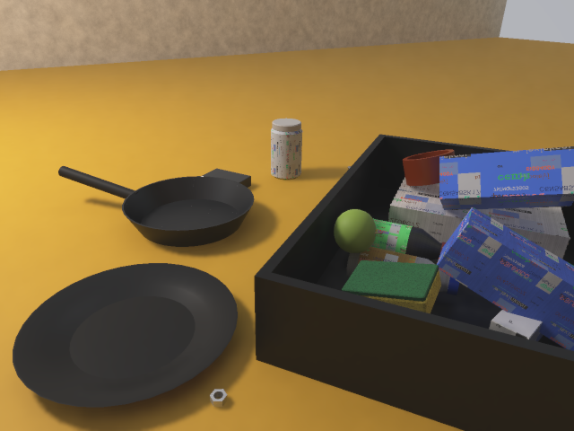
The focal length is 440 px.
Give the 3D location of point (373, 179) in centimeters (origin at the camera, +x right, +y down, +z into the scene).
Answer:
(18.1, -7.6, 93.0)

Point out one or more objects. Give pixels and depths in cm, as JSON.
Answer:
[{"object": "plate", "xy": [125, 335], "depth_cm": 55.8}, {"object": "sponge", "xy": [396, 283], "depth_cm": 50.1}, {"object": "jar", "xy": [286, 148], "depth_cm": 100.2}, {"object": "box", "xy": [508, 180], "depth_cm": 66.1}]

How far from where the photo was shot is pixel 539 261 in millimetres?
528

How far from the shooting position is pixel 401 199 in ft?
2.605

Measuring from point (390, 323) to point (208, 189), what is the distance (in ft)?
1.925

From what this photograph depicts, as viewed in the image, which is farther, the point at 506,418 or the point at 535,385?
the point at 506,418

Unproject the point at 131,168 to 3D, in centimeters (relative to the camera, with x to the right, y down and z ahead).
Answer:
(-38.4, -11.6, 109.6)

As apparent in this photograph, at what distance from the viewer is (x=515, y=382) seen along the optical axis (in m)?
0.402

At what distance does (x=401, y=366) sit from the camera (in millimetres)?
446

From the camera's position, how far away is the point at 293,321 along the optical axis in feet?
1.574

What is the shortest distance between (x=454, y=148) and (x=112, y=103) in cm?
133.6

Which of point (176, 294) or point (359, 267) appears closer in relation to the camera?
point (359, 267)

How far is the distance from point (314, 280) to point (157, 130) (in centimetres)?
94.1

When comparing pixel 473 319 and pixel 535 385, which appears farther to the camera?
pixel 473 319

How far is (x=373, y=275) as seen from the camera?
20.78 inches

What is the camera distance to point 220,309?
58.7 cm

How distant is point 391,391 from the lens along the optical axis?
46.5 centimetres

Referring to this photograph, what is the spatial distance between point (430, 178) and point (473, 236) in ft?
0.893
